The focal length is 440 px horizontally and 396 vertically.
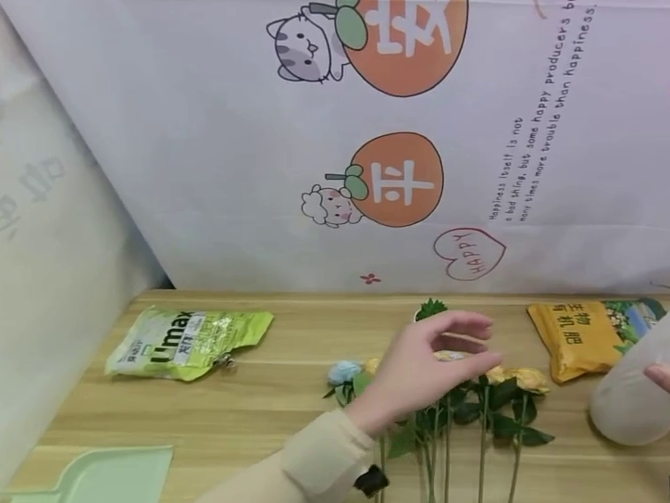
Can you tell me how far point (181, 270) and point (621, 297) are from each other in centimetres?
76.8

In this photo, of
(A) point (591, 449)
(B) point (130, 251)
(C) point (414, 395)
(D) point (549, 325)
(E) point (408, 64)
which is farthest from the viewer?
(B) point (130, 251)

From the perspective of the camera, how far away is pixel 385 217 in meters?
0.622

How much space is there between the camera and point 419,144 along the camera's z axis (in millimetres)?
535

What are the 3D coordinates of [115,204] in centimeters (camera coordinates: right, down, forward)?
(-31.1, -7.4, 68.1)

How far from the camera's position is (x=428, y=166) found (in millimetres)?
555

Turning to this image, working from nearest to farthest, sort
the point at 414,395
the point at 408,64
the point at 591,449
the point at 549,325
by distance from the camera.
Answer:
the point at 414,395 → the point at 408,64 → the point at 591,449 → the point at 549,325

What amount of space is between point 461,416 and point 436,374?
0.211 m

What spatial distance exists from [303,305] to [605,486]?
0.521m

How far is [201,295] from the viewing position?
0.825m

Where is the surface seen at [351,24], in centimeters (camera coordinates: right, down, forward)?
(1.7, -24.8, 44.2)

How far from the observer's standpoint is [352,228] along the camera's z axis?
25.86 inches

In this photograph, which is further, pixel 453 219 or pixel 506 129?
pixel 453 219

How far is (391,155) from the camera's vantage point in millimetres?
552

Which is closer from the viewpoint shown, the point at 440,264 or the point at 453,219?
the point at 453,219

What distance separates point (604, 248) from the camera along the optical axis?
0.630m

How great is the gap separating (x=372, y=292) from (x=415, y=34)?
18.91 inches

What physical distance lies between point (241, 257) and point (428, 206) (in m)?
0.327

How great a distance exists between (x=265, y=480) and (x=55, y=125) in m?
0.489

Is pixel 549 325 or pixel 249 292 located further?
pixel 249 292

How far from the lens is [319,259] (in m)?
0.726

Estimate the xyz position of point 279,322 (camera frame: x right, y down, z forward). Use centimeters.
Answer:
(-9.0, 13.0, 73.9)

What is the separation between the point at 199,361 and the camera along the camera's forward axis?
0.669 m
